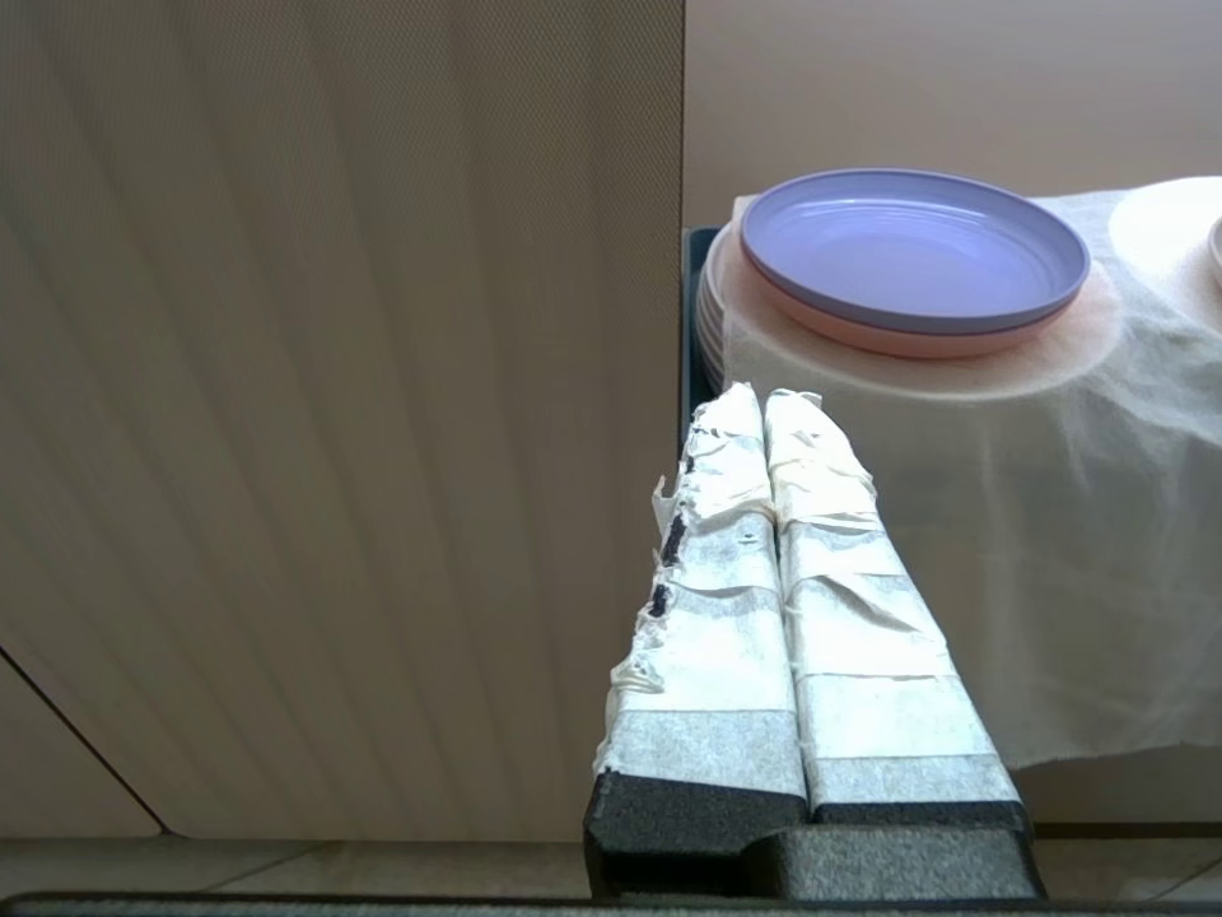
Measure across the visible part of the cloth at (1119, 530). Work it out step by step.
True size ≈ 37.5 cm
Opposite edges: (1095, 194), (1135, 750)
Size in pixels = √((1135 − 1095)² + (750 − 194)²) = 557 px
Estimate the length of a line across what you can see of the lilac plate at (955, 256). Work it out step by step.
True size ≈ 19.4 cm
Opposite edges: (742, 231), (1088, 272)
Size in pixels = √((1088 − 742)² + (272 − 231)²) = 348 px
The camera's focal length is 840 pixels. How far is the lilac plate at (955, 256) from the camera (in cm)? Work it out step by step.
Distance = focal length × true size ÷ size in pixels = 840 × 19.4 ÷ 348 = 46.8 cm
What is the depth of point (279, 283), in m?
0.326
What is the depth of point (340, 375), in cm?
35.5
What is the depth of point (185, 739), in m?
0.572
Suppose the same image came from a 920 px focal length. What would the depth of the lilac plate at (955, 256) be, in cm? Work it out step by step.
Distance = focal length × true size ÷ size in pixels = 920 × 19.4 ÷ 348 = 51.3 cm
